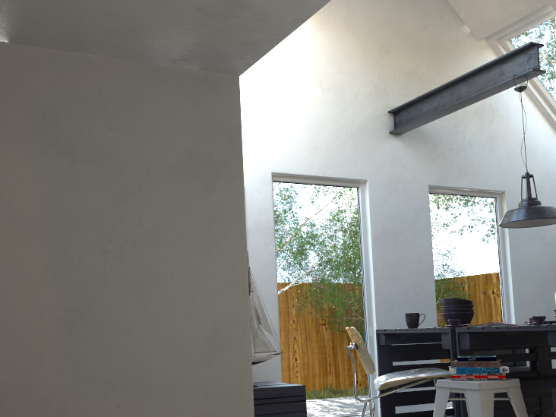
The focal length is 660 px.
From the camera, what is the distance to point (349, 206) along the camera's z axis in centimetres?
609

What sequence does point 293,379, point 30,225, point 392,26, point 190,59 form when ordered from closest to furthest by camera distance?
1. point 30,225
2. point 190,59
3. point 293,379
4. point 392,26

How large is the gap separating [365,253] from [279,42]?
3.19m

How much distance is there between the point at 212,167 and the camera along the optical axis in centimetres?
336

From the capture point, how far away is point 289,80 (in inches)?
232

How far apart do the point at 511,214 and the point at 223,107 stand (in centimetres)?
247

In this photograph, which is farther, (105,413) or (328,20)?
(328,20)

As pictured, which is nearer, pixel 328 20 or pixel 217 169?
pixel 217 169

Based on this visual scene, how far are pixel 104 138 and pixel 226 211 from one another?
70 centimetres

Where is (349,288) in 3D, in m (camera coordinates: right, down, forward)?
(0.62, 0.71, 5.93)

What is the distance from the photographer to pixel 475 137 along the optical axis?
6.87m

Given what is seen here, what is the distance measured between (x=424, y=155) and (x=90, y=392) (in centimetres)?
446

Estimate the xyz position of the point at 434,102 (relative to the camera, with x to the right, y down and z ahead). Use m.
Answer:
(1.32, -0.89, 5.94)

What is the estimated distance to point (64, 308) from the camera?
2.87 metres

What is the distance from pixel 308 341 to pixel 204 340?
2.58 m

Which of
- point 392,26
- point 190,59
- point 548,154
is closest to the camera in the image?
point 190,59

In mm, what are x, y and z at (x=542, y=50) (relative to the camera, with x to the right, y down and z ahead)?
(2589, -1522, 7004)

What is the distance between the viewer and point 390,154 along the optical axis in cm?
630

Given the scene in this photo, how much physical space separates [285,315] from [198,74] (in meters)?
2.70

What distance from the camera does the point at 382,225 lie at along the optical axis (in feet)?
20.1

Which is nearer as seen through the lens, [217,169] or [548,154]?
[217,169]

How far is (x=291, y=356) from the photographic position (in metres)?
5.52

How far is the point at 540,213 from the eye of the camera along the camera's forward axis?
4.80 m
